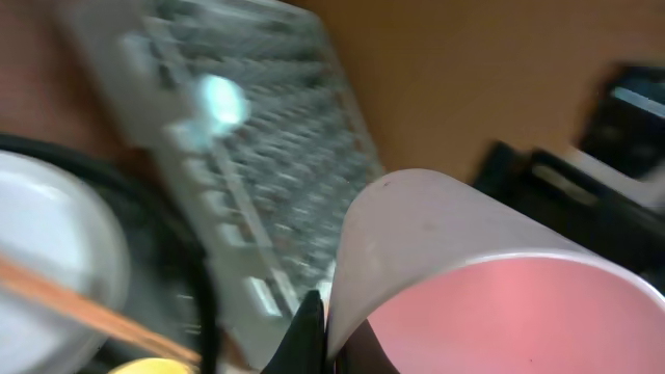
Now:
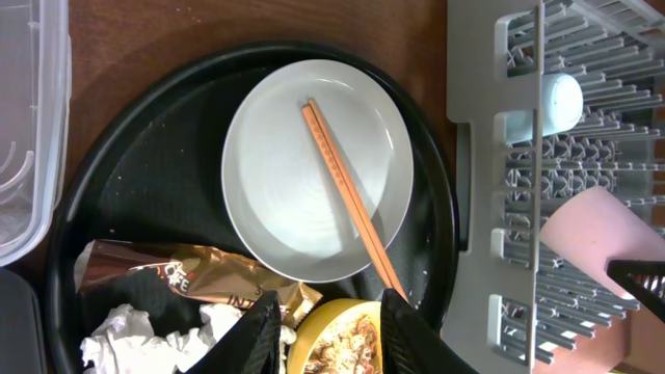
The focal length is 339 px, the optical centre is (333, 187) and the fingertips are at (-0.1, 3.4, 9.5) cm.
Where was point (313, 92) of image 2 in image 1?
out of view
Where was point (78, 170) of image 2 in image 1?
out of view
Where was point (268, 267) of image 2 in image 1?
out of view
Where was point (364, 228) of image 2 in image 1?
[80, 312]
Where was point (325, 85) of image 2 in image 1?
out of view
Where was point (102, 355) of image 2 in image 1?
out of view
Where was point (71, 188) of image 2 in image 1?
out of view
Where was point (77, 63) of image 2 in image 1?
out of view
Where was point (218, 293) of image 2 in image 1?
out of view
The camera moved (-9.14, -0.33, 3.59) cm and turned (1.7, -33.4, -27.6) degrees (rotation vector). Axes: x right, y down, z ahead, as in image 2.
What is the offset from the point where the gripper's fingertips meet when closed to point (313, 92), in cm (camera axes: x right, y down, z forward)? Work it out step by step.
Match in image 1: out of view, so can't triangulate
Depth by eye ≈ 29.1 cm
Right of the camera = (x - centre x) × depth / focal length = (313 - 333) × 29.1 / 339 = -1.7 cm
Down from the camera = (y - centre y) × depth / focal length = (92 - 187) × 29.1 / 339 = -8.2 cm
From the fingertips = (right, down, depth) - fingertips = (-1.7, -8.2, 29.1) - (-0.1, 3.4, 9.5) = (-1.6, -11.6, 19.6) cm
Between the fingers? no
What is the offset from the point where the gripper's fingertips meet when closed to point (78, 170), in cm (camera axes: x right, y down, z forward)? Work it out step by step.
Match in image 1: out of view, so can't triangulate
Depth by eye ≈ 19.6 cm
Right of the camera ≈ -15.0 cm
Down from the camera ≈ -1.0 cm
From the fingertips = (right, down, depth) - fingertips = (-15.0, -1.0, 19.6) - (-0.1, 3.4, 9.5) = (-14.9, -4.4, 10.1) cm
Between the fingers? no
